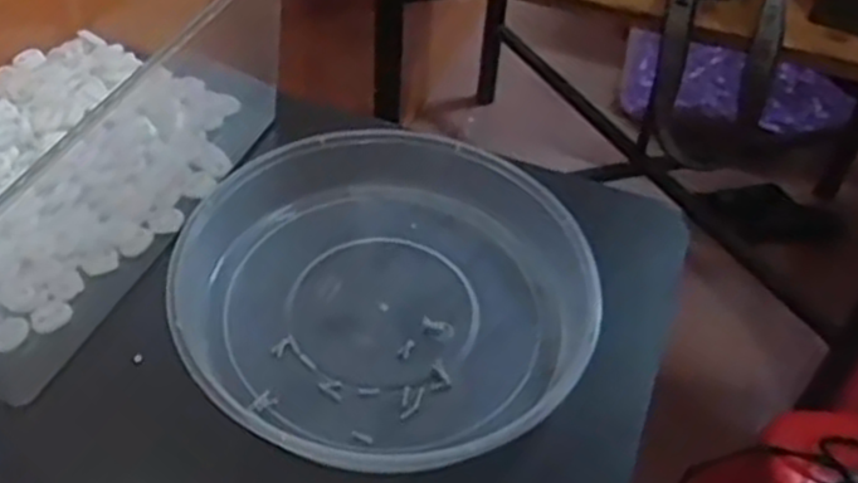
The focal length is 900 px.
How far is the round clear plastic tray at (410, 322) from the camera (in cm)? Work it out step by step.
Opposite edges: (166, 299), (604, 302)
Actual span ≈ 25.1 cm
Span in pixels = √((604 − 166)² + (302 − 299)²) = 438 px
Depth = focal length × actual span ÷ span in pixels = 900 × 25.1 ÷ 438 = 51.6 cm
